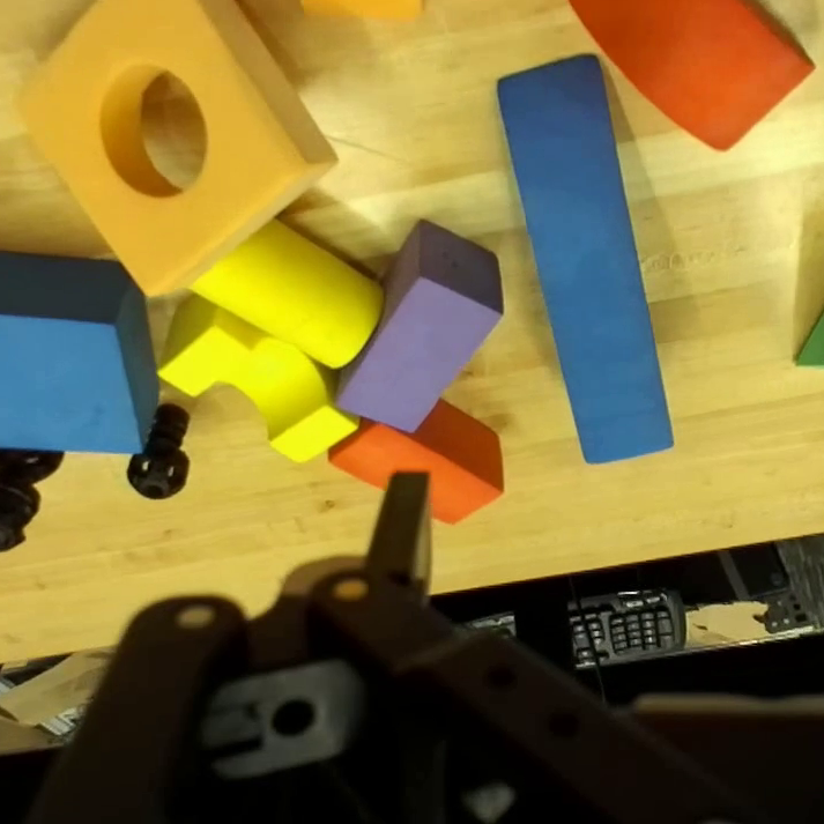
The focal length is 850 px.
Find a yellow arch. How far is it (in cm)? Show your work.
Position in the image: (276, 385)
Edge pixels: (172, 327), (346, 437)
Size in the image = sqrt((346 - 172)**2 + (437 - 327)**2) = 206 px
True size ~ 8.1 cm
Distance from the camera = focal length * true size / size in the image = 850 * 8.1 / 206 = 33.4 cm
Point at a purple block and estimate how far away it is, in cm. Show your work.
Position in the image: (428, 326)
Edge pixels: (381, 422), (471, 242)
Size in the image = sqrt((471 - 381)**2 + (422 - 242)**2) = 201 px
True size ~ 8.3 cm
Distance from the camera = focal length * true size / size in the image = 850 * 8.3 / 201 = 35.1 cm
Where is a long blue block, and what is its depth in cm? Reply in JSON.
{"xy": [589, 271], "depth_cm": 30.8}
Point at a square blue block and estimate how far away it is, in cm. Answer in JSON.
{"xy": [39, 378], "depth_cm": 32.7}
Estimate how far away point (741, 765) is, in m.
0.085
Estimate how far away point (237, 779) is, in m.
0.108
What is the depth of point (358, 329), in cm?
32.4
